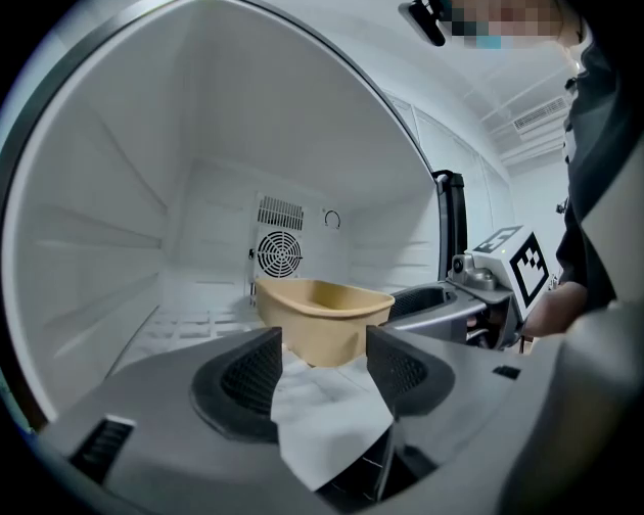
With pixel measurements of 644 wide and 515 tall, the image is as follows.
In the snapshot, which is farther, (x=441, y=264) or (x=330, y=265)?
(x=330, y=265)

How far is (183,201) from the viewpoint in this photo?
0.545 ft

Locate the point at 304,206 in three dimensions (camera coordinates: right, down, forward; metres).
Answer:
(-0.036, -0.103, 0.302)

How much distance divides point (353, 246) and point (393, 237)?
0.101 m

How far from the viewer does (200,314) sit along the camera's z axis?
0.191m

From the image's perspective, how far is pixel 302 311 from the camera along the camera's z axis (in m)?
0.090

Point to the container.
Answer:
(322,311)

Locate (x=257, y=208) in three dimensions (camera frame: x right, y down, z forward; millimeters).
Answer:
(-109, -81, 241)

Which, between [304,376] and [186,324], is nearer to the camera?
[186,324]

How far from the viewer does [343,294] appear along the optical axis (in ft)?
0.554

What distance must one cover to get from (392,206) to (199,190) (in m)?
0.341

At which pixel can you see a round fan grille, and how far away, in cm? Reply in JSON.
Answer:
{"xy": [280, 251], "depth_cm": 26.0}

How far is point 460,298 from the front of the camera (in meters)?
0.118

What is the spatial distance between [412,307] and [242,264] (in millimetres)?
257

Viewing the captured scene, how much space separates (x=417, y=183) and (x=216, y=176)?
12.91 inches

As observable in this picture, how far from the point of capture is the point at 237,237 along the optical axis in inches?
8.80

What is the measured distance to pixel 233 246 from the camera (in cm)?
22.1

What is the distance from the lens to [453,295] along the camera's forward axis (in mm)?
134

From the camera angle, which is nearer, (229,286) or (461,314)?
(461,314)
